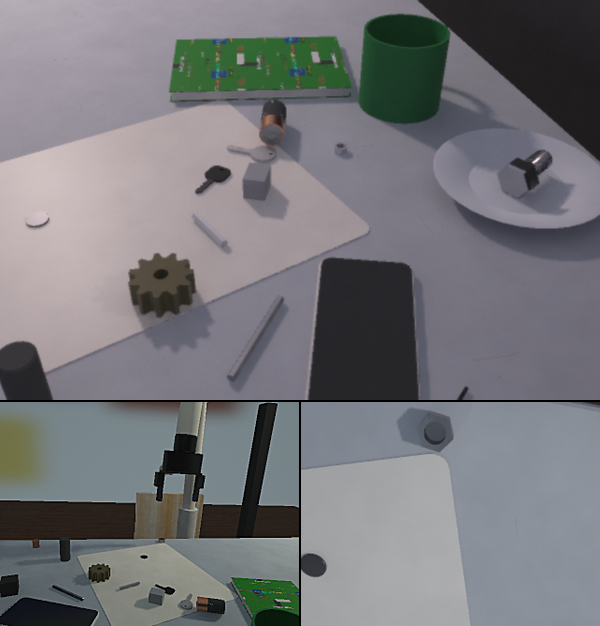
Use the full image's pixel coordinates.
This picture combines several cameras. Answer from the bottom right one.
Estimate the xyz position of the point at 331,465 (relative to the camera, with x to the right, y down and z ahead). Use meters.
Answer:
(-0.076, -0.030, 0.226)

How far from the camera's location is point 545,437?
21.3 cm

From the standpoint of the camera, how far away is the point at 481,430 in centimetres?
21.3

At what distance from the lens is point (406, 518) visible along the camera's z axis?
237 mm

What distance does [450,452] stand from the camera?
21.9cm

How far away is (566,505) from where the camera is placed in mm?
229

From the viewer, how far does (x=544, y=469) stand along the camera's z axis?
220 mm

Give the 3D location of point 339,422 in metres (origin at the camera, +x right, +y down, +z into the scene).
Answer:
(-0.067, -0.054, 0.215)

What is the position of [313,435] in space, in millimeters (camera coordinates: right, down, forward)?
(-84, -47, 219)

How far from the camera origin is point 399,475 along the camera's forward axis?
0.225 metres

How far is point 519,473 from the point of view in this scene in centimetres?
22.2

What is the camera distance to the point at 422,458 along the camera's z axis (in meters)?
0.220
